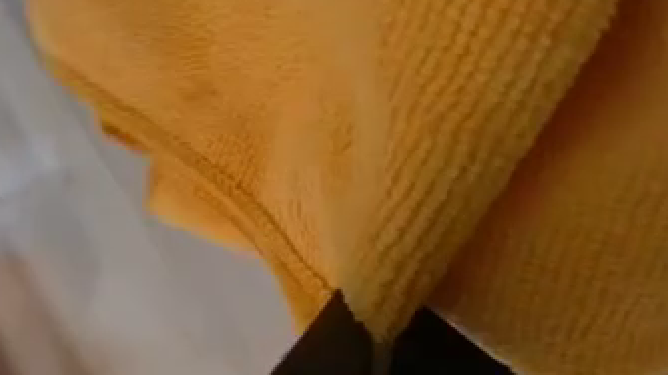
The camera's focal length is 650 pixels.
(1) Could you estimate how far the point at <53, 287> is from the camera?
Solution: Estimated at 307 mm.
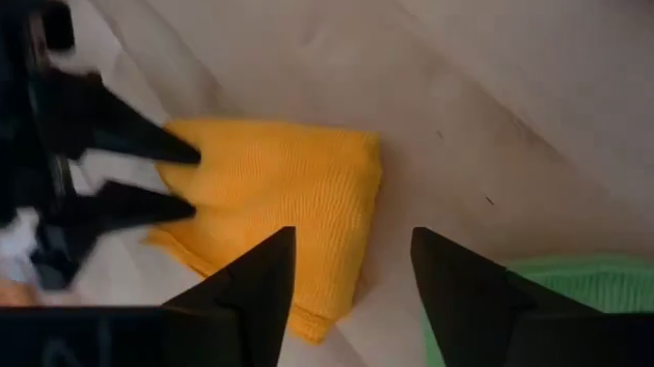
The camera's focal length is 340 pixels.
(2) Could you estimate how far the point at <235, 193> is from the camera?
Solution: Estimated at 200 mm.
